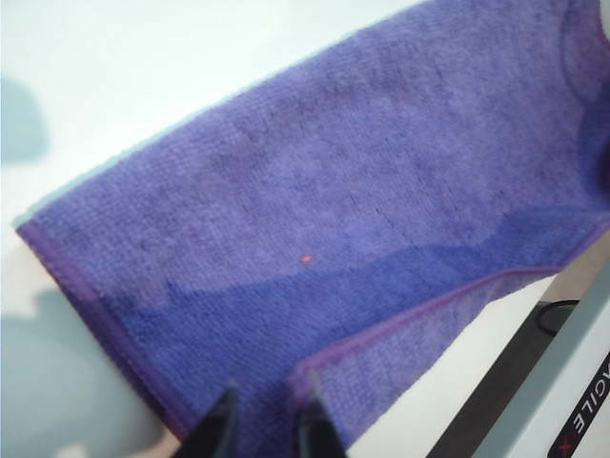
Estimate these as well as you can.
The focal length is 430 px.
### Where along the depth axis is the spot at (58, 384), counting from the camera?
~14.5 cm

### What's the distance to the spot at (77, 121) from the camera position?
~14.2 cm

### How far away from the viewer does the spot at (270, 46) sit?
~17.5 cm

